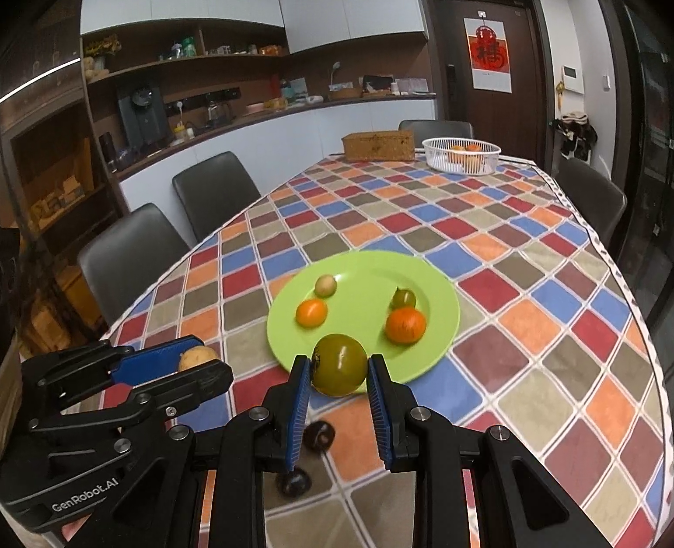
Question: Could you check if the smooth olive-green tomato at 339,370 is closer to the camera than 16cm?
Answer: Yes

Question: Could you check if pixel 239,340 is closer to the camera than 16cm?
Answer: No

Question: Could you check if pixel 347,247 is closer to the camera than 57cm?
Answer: Yes

